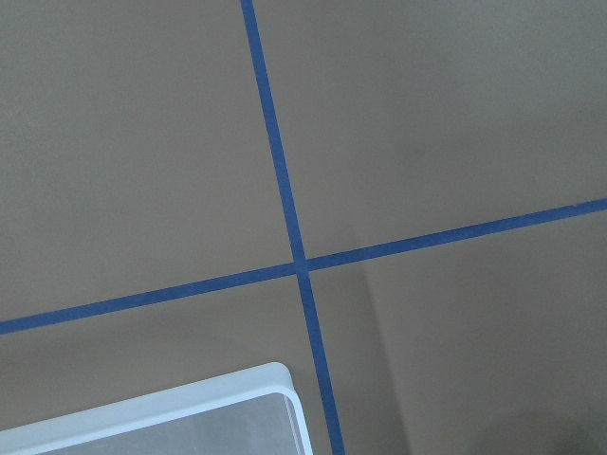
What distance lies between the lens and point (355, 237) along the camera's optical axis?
344 mm

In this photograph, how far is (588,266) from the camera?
348mm

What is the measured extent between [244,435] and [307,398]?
0.181 ft

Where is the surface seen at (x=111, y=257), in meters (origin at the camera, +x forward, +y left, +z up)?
(0.337, 0.147, -0.021)

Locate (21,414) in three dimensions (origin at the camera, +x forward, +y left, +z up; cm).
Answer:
(32.9, 21.2, -13.9)

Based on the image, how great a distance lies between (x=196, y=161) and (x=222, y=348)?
14.5 cm

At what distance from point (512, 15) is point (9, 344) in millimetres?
470

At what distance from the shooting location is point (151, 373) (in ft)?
1.096

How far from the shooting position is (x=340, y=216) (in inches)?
13.54

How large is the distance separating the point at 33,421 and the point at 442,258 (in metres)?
0.335

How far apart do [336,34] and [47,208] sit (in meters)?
0.262

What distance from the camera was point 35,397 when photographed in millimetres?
331

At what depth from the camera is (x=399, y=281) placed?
34.3cm

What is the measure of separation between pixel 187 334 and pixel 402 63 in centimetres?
27.0

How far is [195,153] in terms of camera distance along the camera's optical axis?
13.48 inches

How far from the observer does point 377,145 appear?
13.68 inches

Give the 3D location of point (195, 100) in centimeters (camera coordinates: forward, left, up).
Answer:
(34.4, 8.4, 10.2)

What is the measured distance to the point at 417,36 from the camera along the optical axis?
0.352m
